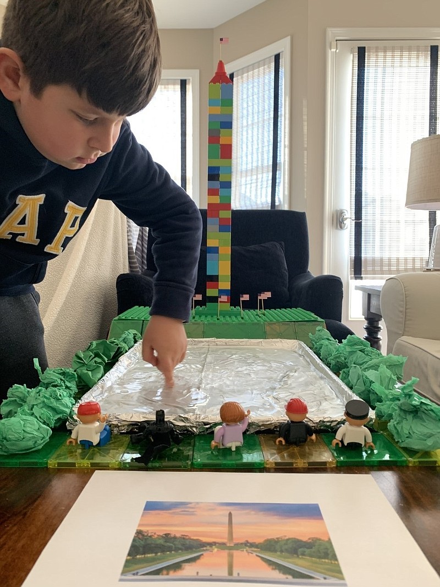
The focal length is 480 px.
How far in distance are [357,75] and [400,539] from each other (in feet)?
10.6

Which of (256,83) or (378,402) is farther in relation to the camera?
(256,83)

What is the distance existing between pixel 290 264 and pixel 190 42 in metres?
2.22

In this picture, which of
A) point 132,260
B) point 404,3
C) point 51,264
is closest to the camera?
point 51,264

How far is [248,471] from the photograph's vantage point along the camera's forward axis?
519 millimetres

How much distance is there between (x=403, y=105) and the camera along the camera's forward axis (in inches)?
123

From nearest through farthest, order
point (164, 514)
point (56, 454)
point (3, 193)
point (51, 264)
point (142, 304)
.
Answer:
point (164, 514) → point (56, 454) → point (3, 193) → point (51, 264) → point (142, 304)

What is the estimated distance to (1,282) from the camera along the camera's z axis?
2.90ft

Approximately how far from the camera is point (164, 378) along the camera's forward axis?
0.80 m

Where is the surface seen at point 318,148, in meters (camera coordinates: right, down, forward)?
(0.64, -0.93, 3.09)

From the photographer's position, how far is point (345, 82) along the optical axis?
3078 millimetres

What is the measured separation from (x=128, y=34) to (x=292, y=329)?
77 cm

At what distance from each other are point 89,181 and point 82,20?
1.05 ft

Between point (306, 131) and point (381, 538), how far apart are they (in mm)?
2987

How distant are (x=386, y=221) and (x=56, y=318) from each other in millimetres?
2514

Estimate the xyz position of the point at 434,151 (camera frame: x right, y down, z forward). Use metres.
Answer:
(0.93, -0.61, 2.06)

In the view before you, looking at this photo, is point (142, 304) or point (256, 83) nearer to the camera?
point (142, 304)

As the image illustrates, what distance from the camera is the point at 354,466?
20.8 inches

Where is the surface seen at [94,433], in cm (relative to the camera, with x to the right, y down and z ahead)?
(-15, 16, 56)

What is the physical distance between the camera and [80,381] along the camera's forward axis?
798 millimetres

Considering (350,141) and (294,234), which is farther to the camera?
(350,141)

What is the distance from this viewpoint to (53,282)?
51.1 inches

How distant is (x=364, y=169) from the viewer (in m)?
3.15
